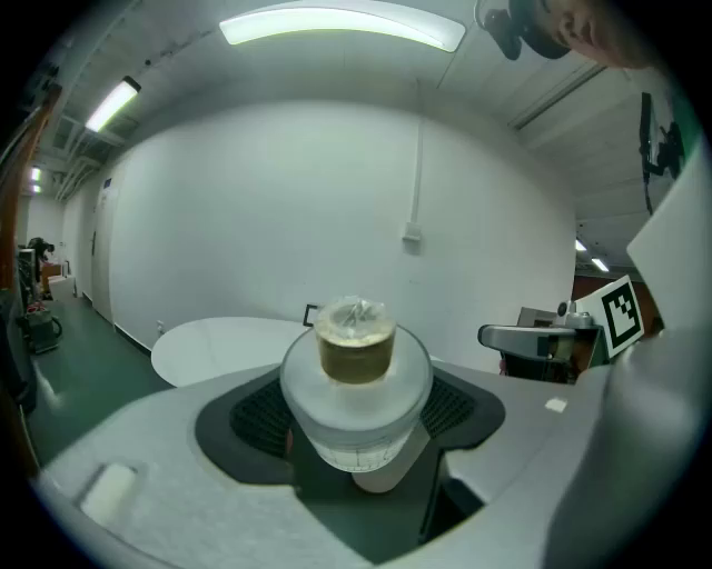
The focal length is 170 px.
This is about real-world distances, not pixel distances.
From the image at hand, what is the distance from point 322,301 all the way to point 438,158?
1.119m

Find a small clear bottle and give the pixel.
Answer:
[354, 389]

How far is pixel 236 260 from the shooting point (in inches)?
33.33

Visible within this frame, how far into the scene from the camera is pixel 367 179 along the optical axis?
836mm

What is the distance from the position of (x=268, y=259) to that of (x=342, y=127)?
90.6cm

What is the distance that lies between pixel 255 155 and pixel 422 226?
1094mm

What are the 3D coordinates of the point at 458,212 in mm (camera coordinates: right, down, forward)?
(618, -423, 873)

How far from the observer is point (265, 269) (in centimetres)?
86.0

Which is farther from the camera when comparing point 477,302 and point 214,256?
point 477,302

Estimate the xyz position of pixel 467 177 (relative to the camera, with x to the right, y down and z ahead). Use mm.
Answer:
(716, -680, 851)

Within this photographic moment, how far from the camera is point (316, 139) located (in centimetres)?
79.6

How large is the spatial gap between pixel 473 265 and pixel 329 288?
87.2cm

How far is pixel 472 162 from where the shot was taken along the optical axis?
2.759 ft

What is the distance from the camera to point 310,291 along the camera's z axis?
882 millimetres

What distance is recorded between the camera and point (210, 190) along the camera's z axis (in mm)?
792

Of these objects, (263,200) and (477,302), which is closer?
(263,200)

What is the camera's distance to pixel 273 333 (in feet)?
2.343
